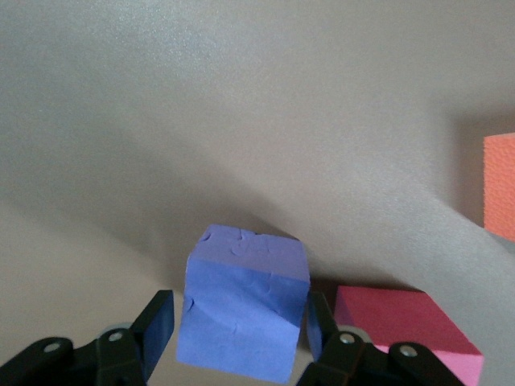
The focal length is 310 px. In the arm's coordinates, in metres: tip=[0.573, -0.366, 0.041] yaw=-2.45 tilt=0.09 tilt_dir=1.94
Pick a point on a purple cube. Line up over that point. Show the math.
Purple cube: pixel (241, 301)
Where the gripper would land: (240, 314)
Offset right in the picture ≈ 0.002 m
Offset up in the picture ≈ 0.014 m
Picture right, in the arm's axes = (cos(yaw), sin(yaw)) = (cos(-2.45), sin(-2.45)) = (-0.770, -0.638)
Picture up, in the arm's axes = (-sin(yaw), cos(yaw)) = (0.638, -0.770)
Move = offset right × picture right + offset up × picture up = 0.002 × (-0.770, -0.638) + 0.014 × (0.638, -0.770) = (0.007, -0.012) m
Target = tip + move = (0.573, -0.366) + (0.007, -0.012) = (0.580, -0.378) m
Distance to move = √(0.007² + (-0.012)²) = 0.014 m
Lined up to begin with (within 0.02 m)? 0.014 < 0.02, so yes
